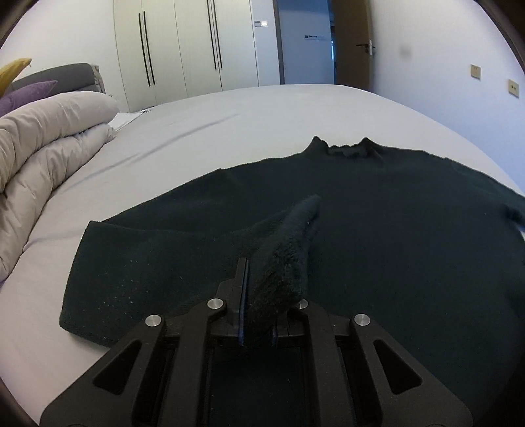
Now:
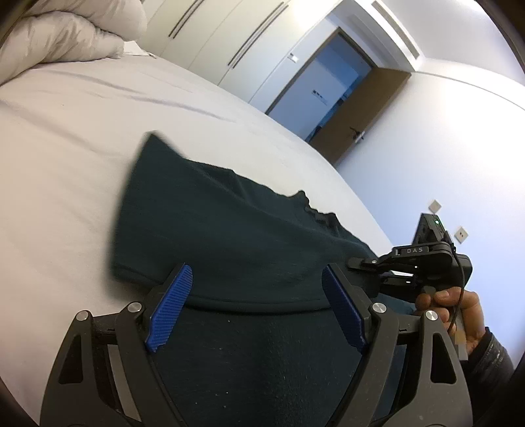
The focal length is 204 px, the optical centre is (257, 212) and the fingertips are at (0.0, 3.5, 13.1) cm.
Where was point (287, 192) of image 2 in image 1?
[301, 148]
